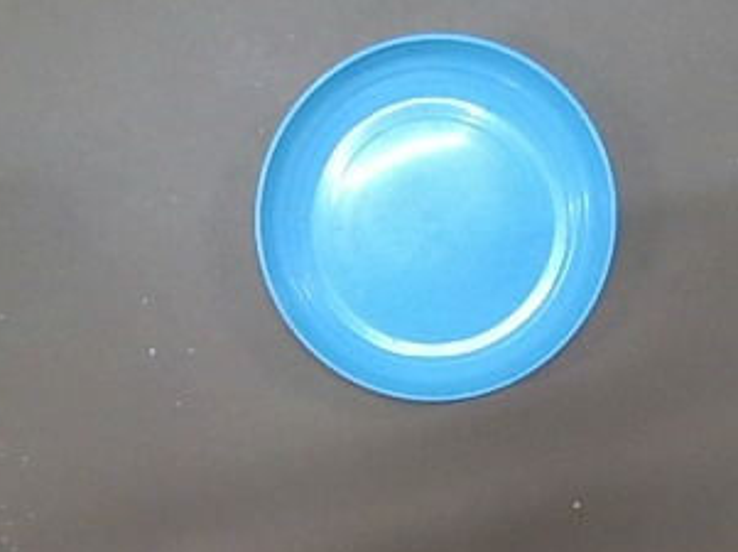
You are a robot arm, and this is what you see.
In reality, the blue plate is 19.8 cm wide.
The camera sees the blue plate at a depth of 53.4 cm.
